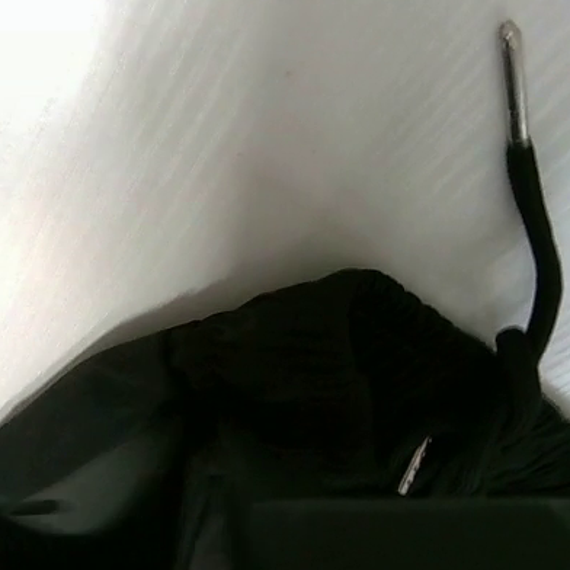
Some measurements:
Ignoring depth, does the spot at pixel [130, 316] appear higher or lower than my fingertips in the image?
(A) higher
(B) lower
A
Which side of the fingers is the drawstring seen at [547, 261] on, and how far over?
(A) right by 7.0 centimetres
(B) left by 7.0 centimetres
A
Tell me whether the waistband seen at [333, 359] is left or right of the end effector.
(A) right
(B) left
A
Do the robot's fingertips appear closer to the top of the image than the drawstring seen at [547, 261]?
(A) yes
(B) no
B
